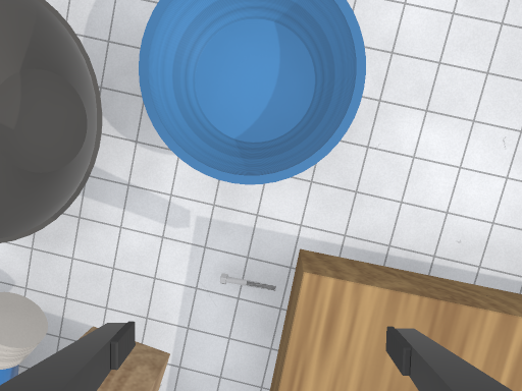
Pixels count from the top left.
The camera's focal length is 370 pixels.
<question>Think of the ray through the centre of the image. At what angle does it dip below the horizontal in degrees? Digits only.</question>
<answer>83</answer>
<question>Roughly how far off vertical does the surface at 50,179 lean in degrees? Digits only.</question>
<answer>36</answer>
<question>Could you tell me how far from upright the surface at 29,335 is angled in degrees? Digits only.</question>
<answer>0</answer>
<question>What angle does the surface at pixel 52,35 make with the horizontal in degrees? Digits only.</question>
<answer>57</answer>
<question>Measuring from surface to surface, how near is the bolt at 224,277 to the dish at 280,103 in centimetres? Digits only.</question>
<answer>5.2</answer>
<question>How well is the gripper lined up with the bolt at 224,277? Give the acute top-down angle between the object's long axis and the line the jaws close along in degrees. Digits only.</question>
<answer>9</answer>
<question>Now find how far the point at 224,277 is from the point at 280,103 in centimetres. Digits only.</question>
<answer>8.7</answer>
